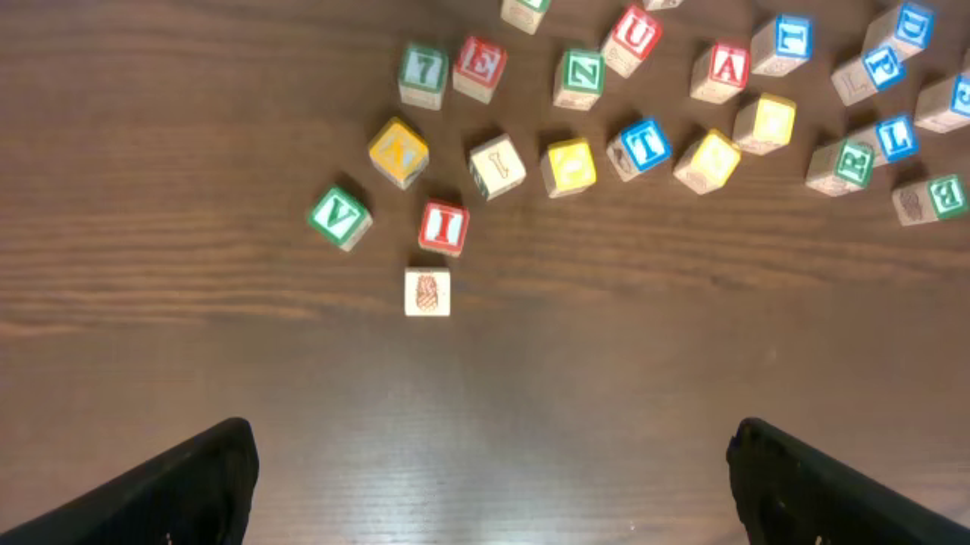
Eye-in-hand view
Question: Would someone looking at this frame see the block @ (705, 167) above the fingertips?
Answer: yes

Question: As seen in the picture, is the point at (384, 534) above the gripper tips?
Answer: no

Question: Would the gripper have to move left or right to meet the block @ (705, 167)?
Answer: right

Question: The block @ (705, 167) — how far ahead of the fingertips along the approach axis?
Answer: 28.8 cm

